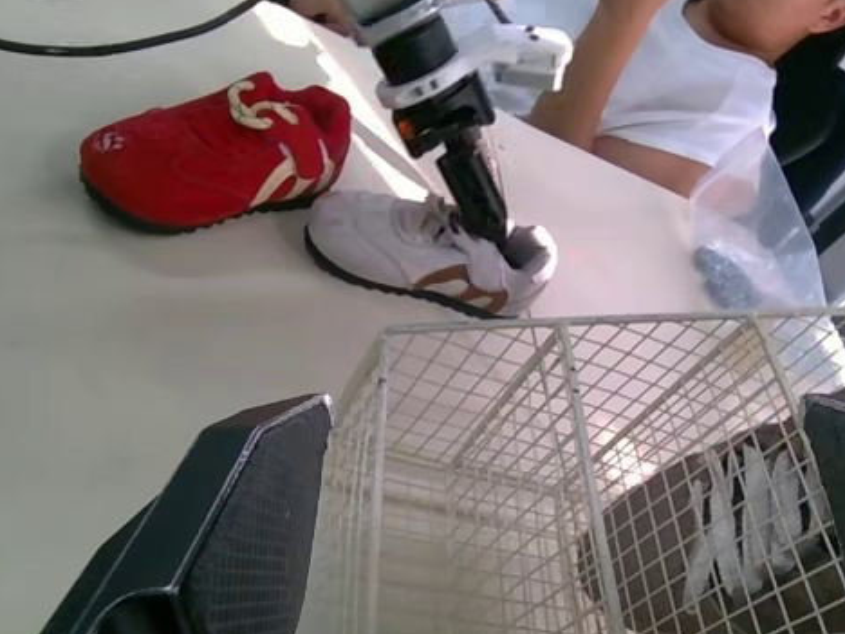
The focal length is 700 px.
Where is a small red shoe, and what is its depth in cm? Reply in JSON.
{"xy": [253, 147], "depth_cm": 39.1}
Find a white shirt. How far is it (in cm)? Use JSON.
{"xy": [690, 100], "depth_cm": 84.6}
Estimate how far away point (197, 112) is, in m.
0.39
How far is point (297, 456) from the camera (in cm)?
8.8
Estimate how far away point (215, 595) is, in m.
0.06
